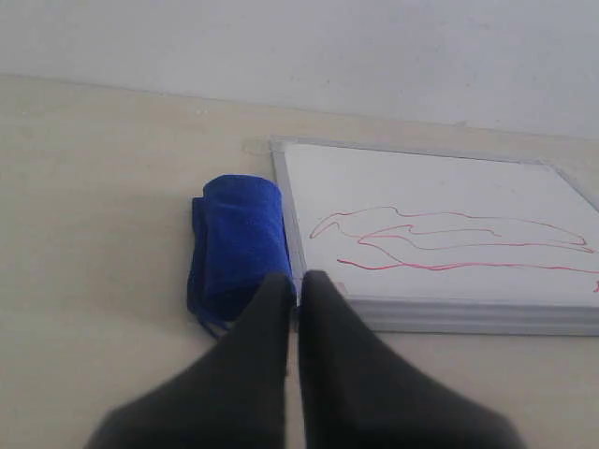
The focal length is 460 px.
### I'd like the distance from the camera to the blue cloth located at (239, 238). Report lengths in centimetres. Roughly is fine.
36

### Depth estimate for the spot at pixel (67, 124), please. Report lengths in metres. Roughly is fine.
0.55

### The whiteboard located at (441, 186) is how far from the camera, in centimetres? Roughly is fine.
55

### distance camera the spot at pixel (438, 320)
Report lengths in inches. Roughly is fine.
14

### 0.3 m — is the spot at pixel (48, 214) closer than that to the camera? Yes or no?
no

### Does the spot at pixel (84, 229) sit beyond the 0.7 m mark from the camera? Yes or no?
no

